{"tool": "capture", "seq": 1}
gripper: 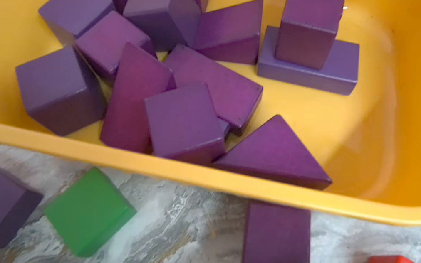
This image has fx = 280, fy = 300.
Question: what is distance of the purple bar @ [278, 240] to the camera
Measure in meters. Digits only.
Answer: 0.118

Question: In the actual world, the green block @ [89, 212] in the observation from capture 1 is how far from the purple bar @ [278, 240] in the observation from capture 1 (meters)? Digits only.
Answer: 0.092

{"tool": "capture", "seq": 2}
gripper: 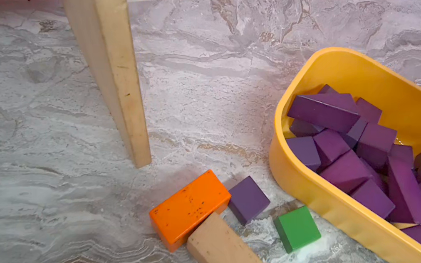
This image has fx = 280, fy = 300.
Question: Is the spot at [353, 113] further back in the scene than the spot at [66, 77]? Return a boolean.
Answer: false

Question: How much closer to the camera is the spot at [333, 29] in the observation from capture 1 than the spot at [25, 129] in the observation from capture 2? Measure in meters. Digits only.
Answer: 0.141

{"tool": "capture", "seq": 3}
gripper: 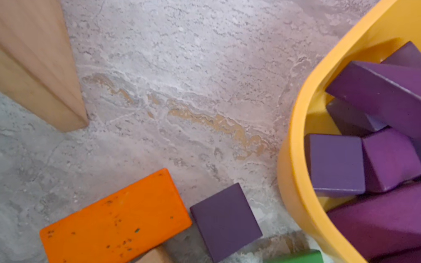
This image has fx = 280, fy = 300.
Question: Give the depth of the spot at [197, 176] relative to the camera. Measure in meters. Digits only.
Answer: 0.168

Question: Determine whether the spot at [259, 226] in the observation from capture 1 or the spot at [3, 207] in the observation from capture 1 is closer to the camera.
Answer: spot at [259, 226] in the observation from capture 1

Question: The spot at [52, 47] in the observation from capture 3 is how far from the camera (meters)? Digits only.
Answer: 0.151

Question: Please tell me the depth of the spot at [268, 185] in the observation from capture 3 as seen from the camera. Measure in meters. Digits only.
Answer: 0.168

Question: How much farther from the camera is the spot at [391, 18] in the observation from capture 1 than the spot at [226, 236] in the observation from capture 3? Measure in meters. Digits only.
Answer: 0.032

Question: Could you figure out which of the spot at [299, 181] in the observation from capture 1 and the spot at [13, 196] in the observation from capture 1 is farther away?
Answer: spot at [13, 196] in the observation from capture 1

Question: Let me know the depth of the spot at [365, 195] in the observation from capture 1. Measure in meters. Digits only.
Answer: 0.144

